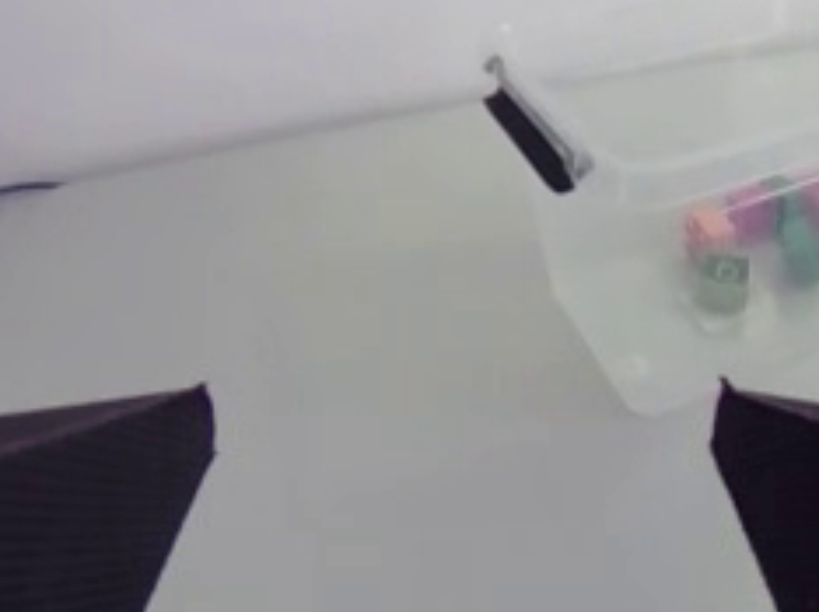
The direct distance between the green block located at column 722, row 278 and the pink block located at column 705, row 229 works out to 2 in.
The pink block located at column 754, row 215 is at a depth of 14 in.
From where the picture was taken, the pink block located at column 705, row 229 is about 13 in away.
